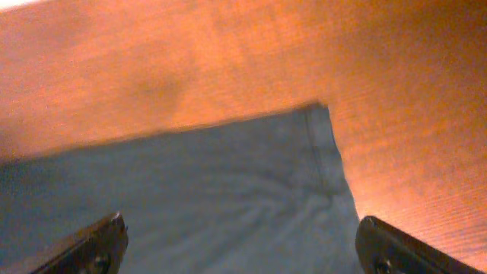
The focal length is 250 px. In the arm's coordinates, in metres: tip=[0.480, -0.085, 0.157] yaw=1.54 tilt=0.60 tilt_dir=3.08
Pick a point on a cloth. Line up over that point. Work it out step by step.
Cloth: at (229, 193)
Spot straight below the gripper: (237, 196)
Gap right in the picture ≈ -0.009 m
Gap up in the picture ≈ 0.003 m
Picture right, in the arm's axes = (cos(yaw), sin(yaw)) = (cos(1.54), sin(1.54)) = (0.031, 1.000)
Picture up, in the arm's axes = (-sin(yaw), cos(yaw)) = (-1.000, 0.031)
Move = gap right · picture right + gap up · picture up = -0.009 · (0.031, 1.000) + 0.003 · (-1.000, 0.031) = (-0.003, -0.009) m
New position = tip + move = (0.480, -0.085) + (-0.003, -0.009) = (0.477, -0.094) m
Distance to move = √((-0.003)² + (-0.009)²) = 0.009 m
Lined up before moving (within 0.02 m)? 0.009 < 0.02, so yes
